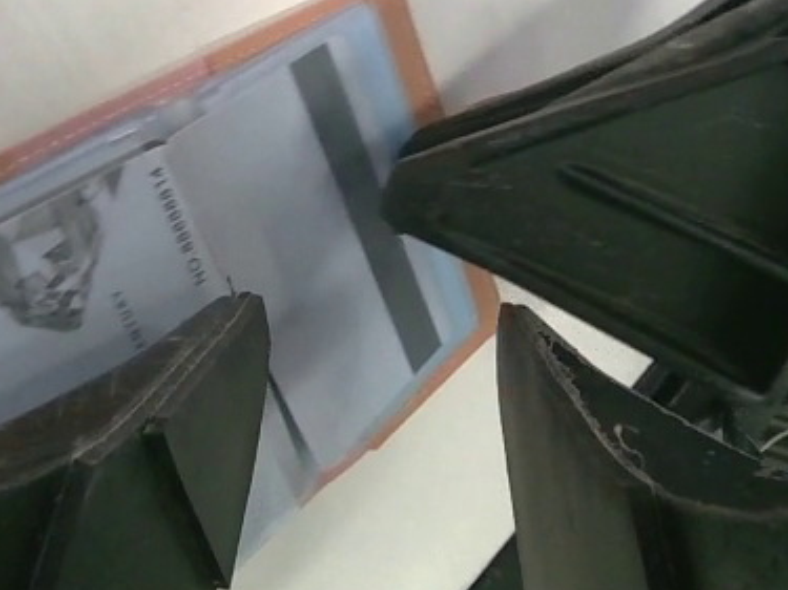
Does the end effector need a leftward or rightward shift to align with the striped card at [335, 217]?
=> Left.
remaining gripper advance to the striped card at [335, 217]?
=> 3 cm.
